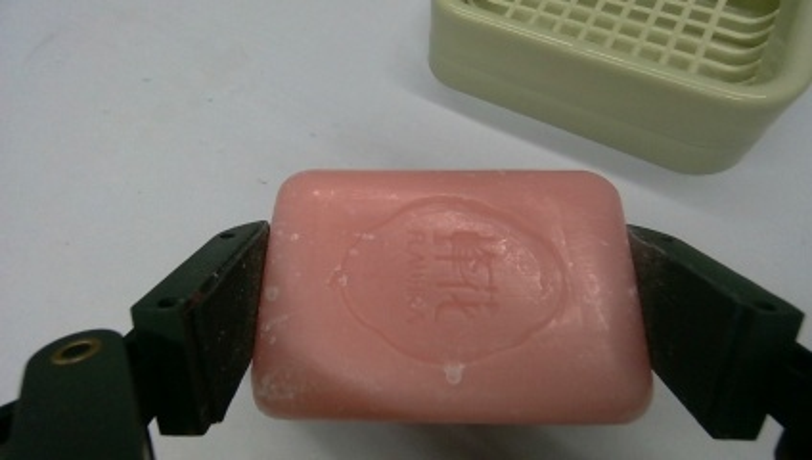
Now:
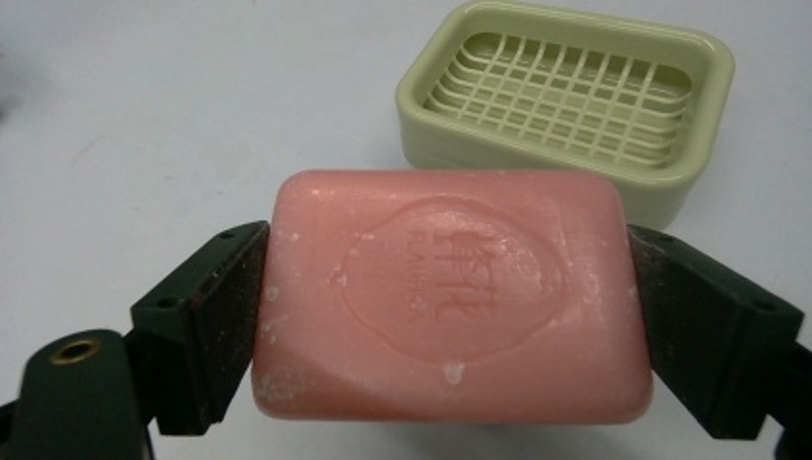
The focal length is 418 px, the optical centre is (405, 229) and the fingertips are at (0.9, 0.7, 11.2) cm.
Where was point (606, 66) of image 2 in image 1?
out of view
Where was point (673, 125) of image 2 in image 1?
[762, 30]
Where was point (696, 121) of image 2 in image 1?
[793, 36]
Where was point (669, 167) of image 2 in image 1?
[757, 84]
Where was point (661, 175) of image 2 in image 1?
[748, 91]
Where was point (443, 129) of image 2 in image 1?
[488, 29]
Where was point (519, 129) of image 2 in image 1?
[581, 28]
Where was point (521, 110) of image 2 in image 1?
[584, 7]
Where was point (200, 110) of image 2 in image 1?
[187, 7]
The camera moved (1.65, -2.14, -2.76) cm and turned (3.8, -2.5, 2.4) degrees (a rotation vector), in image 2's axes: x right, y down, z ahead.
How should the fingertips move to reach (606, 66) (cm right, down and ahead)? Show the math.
Same point in image 1: out of view, so can't triangulate
Depth ≈ 18.8 cm
Right of the camera = (x - centre x) · depth / focal length = (606 - 405) · 18.8 / 418 = 9.0 cm
Down from the camera = (y - centre y) · depth / focal length = (66 - 229) · 18.8 / 418 = -7.3 cm
From the fingertips = (right, down, depth) - fingertips = (9.0, -7.3, 18.8) - (0.9, 0.7, 11.2) = (8.1, -8.0, 7.6) cm
Between the fingers? no
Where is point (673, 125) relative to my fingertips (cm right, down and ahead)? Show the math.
Same point in image 1: (762, 30)
Lens distortion: small
With the camera's turn undone = (762, 30) rotated by (-3.8, 2.5, -2.4) degrees = (775, 41)
Disparity in x = 775 - 673 = 102 px
Pixels from centre = 775 - 405 = 370 px
Depth = (focal length · move right - pixels from centre · move ahead) / disparity = (418 · 1.65 - 370 · (-2.76)) / 102 = (689.7 - (-1021.2)) / 102 = 1710.9 / 102 = 16.8 cm
Right of the camera = (x - centre x) · depth / focal length = (673 - 405) · 16.8 / 418 = 10.8 cm
Down from the camera = (y - centre y) · depth / focal length = (125 - 229) · 16.8 / 418 = -4.2 cm
From the fingertips = (right, down, depth) - fingertips = (10.8, -4.2, 16.8) - (0.9, 0.7, 11.2) = (9.9, -4.9, 5.6) cm
Between the fingers? no
